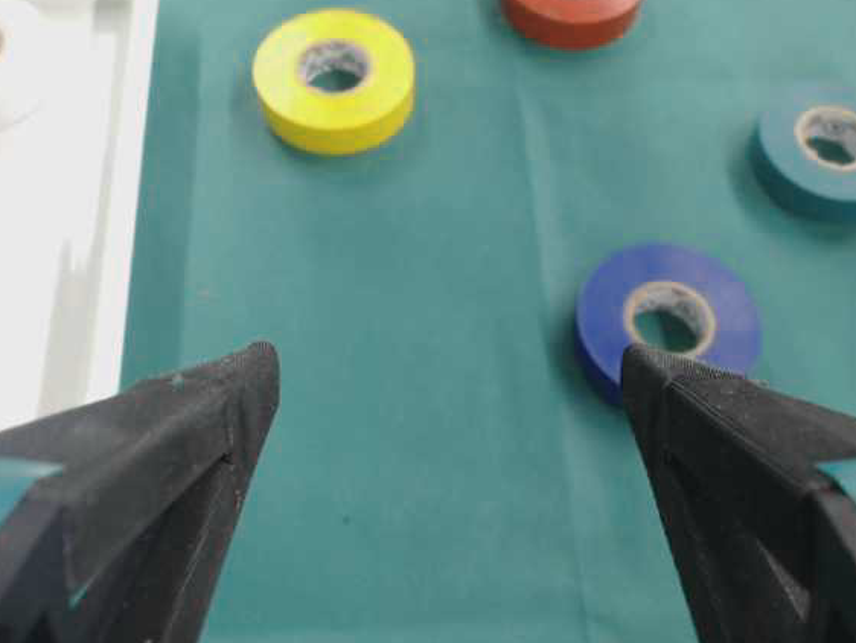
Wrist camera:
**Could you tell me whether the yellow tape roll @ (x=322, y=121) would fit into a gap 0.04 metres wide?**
Nope.

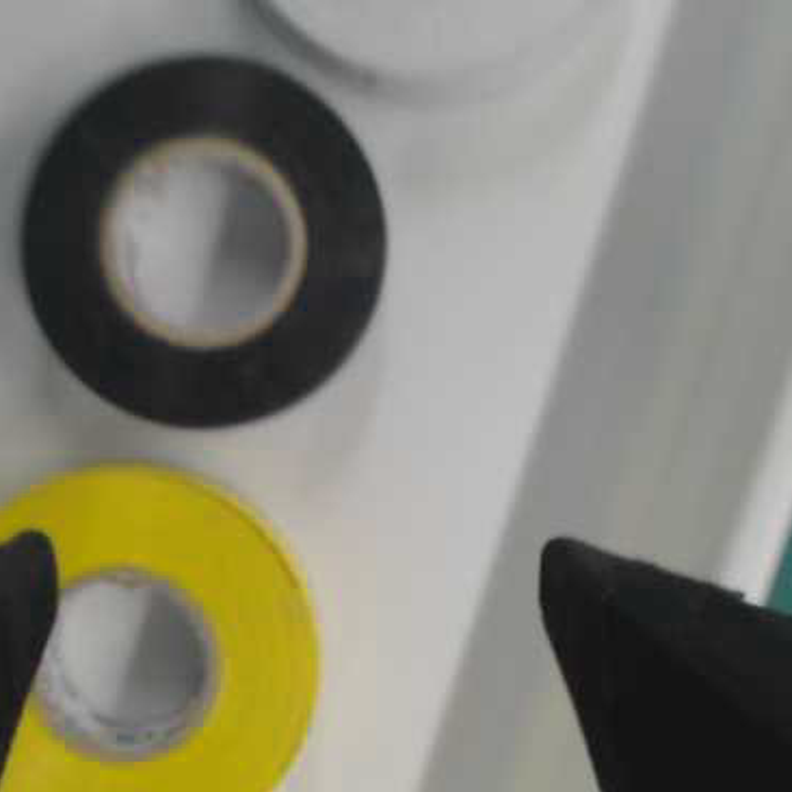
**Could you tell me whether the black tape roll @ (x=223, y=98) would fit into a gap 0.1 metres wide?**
Yep.

